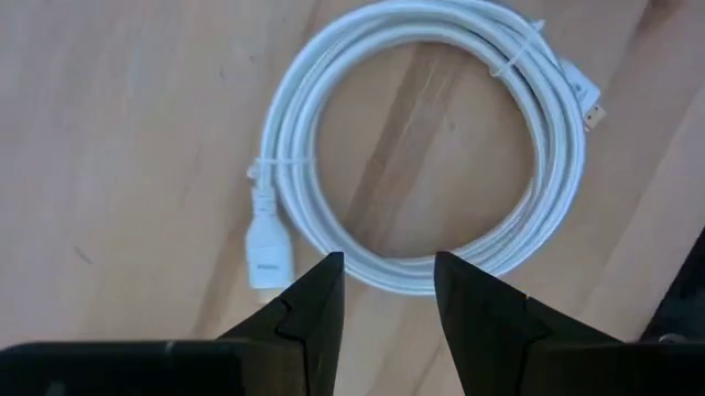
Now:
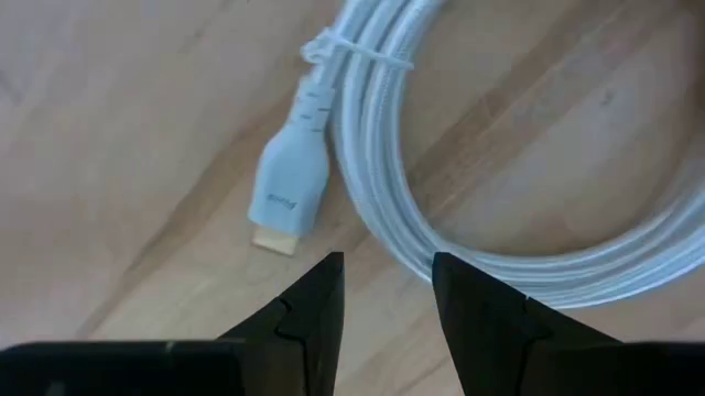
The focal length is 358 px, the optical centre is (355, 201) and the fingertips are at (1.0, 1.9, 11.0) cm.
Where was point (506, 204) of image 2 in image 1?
[421, 216]
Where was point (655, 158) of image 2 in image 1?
[506, 151]
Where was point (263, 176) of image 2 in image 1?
[251, 255]
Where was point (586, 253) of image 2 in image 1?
[497, 228]
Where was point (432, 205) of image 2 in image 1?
[372, 237]
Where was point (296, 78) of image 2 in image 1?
[249, 190]
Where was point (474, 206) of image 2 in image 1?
[401, 226]
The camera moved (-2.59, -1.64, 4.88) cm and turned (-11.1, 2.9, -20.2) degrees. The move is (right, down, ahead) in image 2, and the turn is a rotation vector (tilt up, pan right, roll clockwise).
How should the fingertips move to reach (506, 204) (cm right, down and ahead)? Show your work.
In image 1: (421, 216)
Lens distortion: small
Without the rotation = (421, 216) rotated by (11.1, -2.9, 20.2) degrees = (406, 167)
Shift in x = 406 - 506 = -100 px
Pixels from centre = 406 - 355 = 51 px
Depth = (focal length · move right - pixels from centre · move ahead) / shift = (358 · (-2.59) - 51 · 4.88) / (-100) = (-927.22 - 248.88) / (-100) = -1176.1 / (-100) = 11.8 cm
Right of the camera = (x - centre x) · depth / focal length = (506 - 355) · 11.8 / 358 = 5.0 cm
Down from the camera = (y - centre y) · depth / focal length = (204 - 201) · 11.8 / 358 = 0.1 cm
From the fingertips = (right, down, depth) - fingertips = (5.0, 0.1, 11.8) - (1.0, 1.9, 11.0) = (4.0, -1.8, 0.8) cm
Would closing now pinch that exact spot? maybe
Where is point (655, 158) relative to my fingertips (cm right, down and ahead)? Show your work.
In image 1: (506, 151)
Lens distortion: small
Without the rotation = (506, 151) rotated by (11.1, -2.9, 20.2) degrees = (510, 135)
Shift in x = 510 - 655 = -145 px
Pixels from centre = 510 - 355 = 155 px
Depth = (focal length · move right - pixels from centre · move ahead) / shift = (358 · (-2.59) - 155 · 4.88) / (-145) = (-927.22 - 756.4) / (-145) = -1683.62 / (-145) = 11.6 cm
Right of the camera ≈ 9.9 cm
Down from the camera ≈ -1.4 cm
From the fingertips = (right, down, depth) - fingertips = (9.9, -1.4, 11.6) - (1.0, 1.9, 11.0) = (8.9, -3.3, 0.6) cm
Would closing now pinch that exact spot? no
